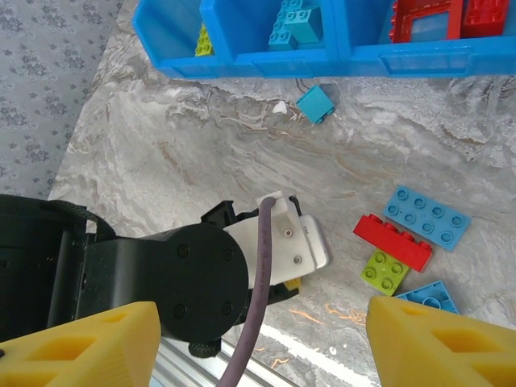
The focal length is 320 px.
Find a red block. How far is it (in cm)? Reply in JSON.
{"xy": [400, 245], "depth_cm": 26.4}
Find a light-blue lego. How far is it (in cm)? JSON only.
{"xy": [423, 215], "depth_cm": 27.0}
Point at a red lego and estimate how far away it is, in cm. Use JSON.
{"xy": [484, 18], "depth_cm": 28.1}
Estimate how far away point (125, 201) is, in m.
0.53
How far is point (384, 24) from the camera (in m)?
0.35
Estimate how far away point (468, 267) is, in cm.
26.1
